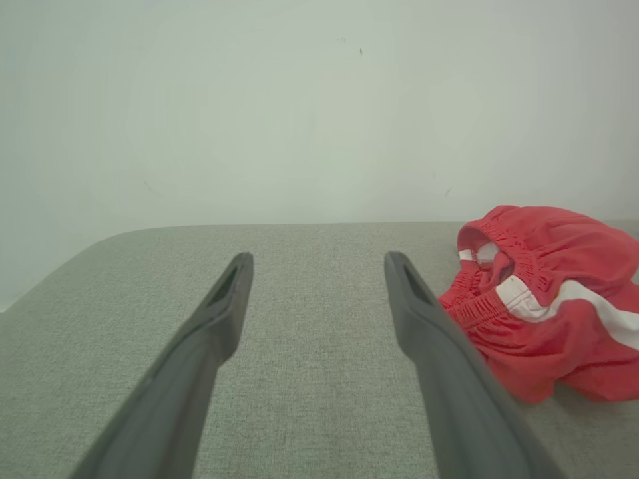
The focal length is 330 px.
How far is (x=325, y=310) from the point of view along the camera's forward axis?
29.7 centimetres

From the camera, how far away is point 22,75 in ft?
1.778

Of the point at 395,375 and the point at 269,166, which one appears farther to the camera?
the point at 269,166

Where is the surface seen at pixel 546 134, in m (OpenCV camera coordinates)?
(0.432, -0.200, 0.614)

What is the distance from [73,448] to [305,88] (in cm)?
56.7

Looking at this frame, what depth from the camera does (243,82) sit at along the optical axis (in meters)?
0.563

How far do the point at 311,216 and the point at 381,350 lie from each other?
1.428 feet

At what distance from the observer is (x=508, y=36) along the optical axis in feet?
1.800

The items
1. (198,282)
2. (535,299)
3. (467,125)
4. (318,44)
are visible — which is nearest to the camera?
(535,299)

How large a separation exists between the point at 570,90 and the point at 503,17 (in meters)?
0.187

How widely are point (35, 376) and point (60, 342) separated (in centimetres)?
3.8

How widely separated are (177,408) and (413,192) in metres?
0.643

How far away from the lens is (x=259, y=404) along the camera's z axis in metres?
0.218

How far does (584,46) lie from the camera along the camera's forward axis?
55.7cm

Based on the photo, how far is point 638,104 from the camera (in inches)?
23.50

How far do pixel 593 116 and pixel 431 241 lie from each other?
18.65 inches

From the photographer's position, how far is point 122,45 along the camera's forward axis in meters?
0.534

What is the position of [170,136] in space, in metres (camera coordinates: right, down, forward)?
(-0.274, -0.190, 0.592)

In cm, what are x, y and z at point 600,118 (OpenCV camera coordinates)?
(53.3, -23.1, 60.5)

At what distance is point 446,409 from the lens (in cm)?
6.6

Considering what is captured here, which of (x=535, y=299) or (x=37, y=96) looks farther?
(x=37, y=96)

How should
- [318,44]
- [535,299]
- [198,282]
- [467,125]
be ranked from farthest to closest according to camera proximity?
1. [467,125]
2. [318,44]
3. [198,282]
4. [535,299]

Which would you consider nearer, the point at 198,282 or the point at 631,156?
the point at 198,282
